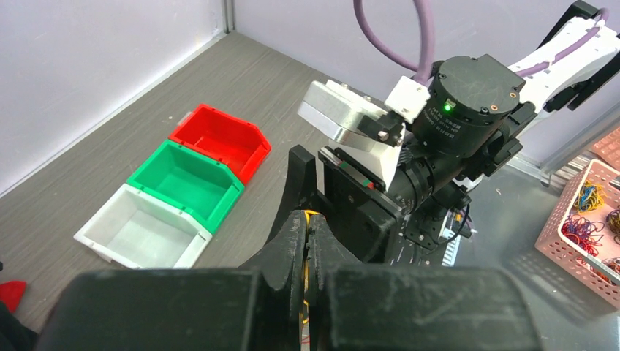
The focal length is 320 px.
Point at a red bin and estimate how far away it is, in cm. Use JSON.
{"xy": [213, 133], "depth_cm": 74.7}
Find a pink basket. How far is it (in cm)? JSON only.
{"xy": [556, 246], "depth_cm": 66.6}
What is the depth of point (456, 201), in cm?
61.1
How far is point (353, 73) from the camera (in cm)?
92.1
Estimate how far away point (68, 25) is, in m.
0.591
